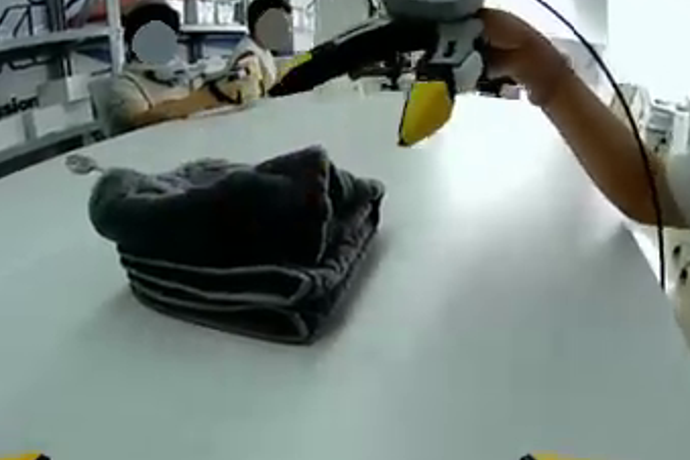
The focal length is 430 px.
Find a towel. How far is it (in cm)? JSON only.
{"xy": [253, 251], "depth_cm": 25.3}
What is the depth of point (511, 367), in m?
0.219
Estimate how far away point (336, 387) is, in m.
0.220
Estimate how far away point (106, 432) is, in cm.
19.2
